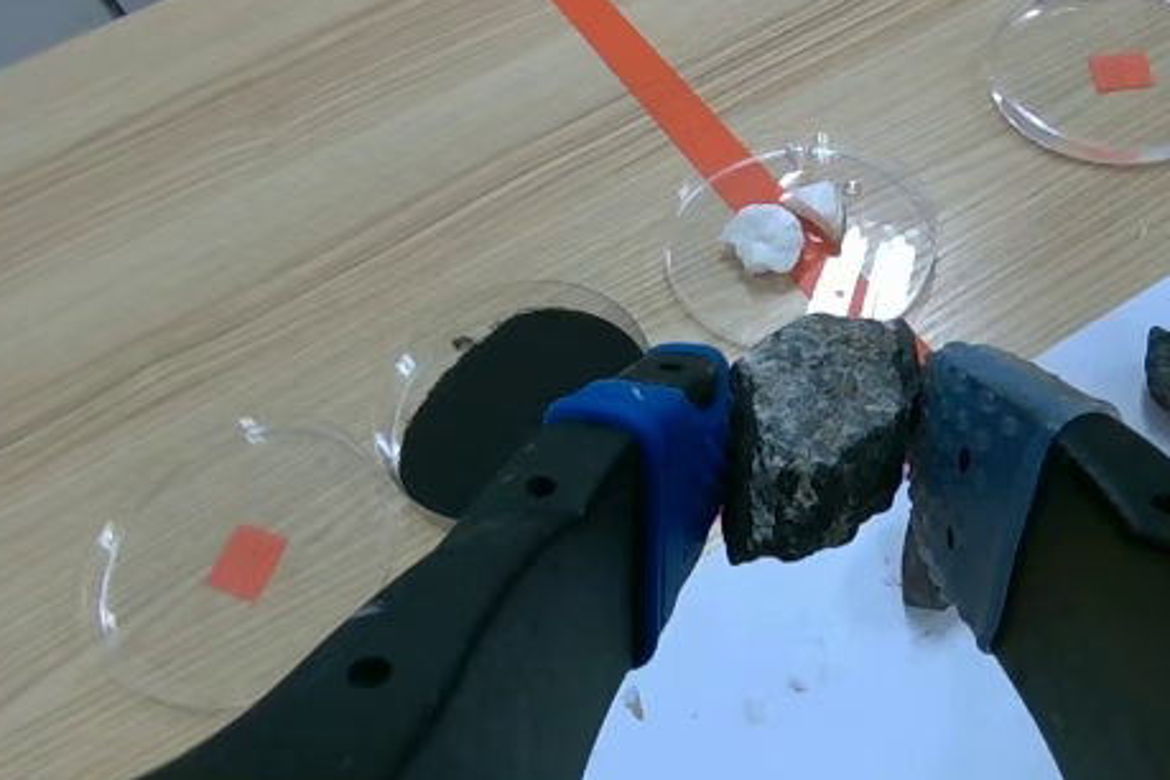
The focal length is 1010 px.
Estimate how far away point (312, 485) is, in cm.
31.2
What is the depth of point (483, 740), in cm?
8.0
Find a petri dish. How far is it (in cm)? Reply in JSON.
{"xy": [1105, 75], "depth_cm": 37.3}
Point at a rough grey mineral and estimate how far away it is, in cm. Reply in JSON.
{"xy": [829, 393], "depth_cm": 13.0}
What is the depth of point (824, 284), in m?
0.333
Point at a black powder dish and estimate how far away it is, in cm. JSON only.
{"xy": [488, 401], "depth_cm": 31.8}
